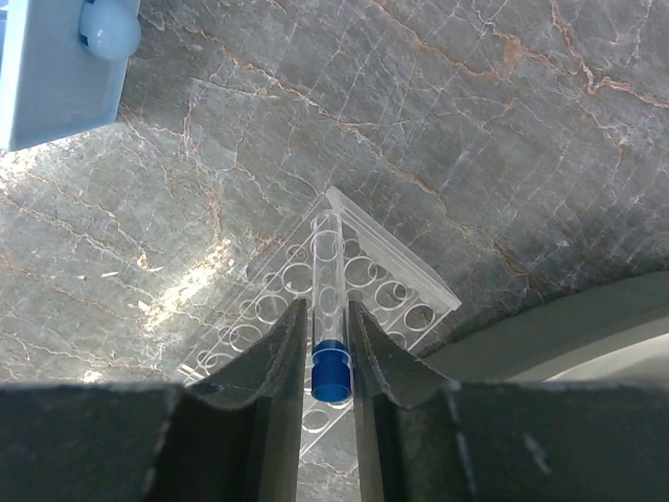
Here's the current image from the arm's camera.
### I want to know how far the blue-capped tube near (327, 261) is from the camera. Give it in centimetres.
15.9 cm.

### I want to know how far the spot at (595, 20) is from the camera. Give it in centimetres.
18.2 cm.

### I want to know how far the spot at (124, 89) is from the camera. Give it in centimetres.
16.9 cm.

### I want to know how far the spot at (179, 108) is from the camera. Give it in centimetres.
17.4 cm.

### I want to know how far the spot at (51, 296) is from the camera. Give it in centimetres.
19.8 cm.

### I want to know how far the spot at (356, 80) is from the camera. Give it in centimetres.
17.9 cm.

